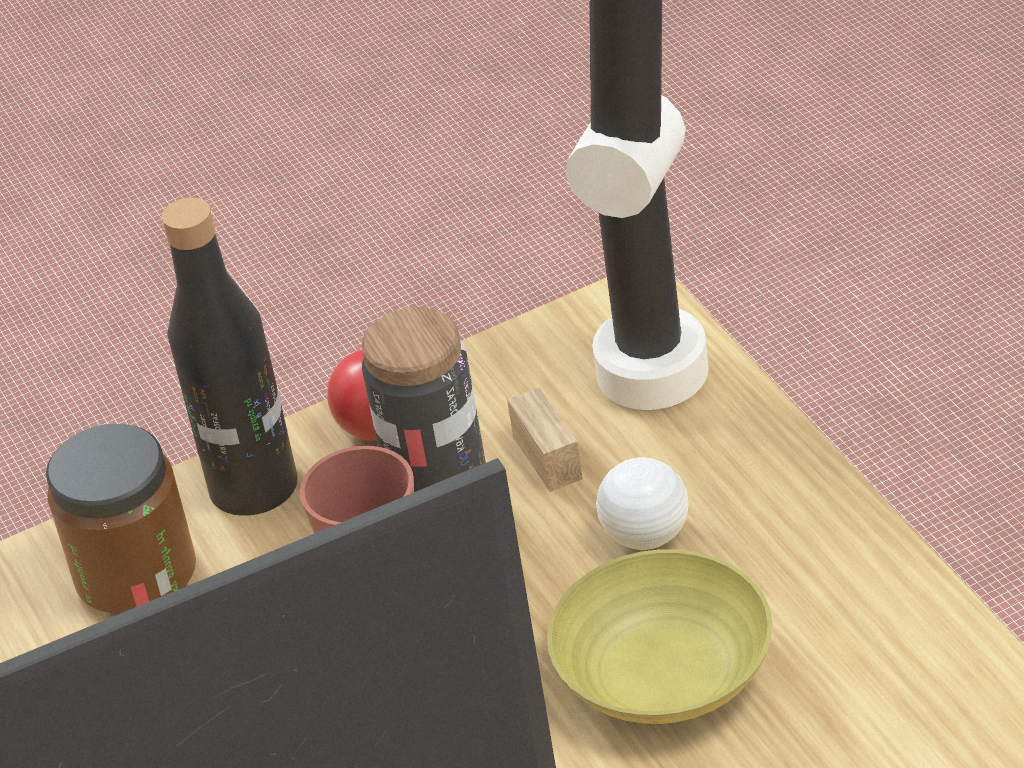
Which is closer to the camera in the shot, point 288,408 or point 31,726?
point 31,726

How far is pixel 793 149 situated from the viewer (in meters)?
3.161

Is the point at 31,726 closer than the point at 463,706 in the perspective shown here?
Yes

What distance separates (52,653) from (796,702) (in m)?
0.661

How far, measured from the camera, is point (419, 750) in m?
1.367

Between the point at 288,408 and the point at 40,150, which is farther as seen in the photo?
the point at 40,150

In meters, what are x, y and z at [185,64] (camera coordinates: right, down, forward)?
(-0.372, -0.364, 3.413)

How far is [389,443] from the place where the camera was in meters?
1.867

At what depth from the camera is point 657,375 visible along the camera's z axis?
1.968m

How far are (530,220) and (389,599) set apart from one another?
1845 mm

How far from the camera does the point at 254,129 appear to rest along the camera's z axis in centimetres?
330.4

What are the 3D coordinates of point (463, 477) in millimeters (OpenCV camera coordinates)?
(-21, 40, 1285)

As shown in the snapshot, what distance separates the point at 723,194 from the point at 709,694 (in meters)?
1.385

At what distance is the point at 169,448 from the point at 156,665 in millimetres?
1676

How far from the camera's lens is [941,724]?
5.769 feet

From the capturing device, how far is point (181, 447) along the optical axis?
2928 mm

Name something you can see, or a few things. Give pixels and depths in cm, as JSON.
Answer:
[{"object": "jar", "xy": [119, 517], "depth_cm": 185.1}, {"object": "ball", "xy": [642, 503], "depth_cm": 185.6}]

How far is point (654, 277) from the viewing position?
76.11 inches
